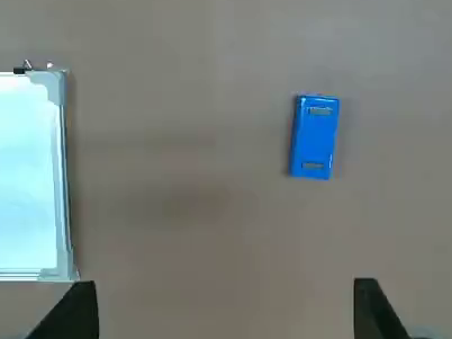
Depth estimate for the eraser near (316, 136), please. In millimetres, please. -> I'd estimate 567 mm.
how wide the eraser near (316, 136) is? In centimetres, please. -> I'd estimate 6.0 cm.
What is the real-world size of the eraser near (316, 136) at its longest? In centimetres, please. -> 10.8 cm, roughly.
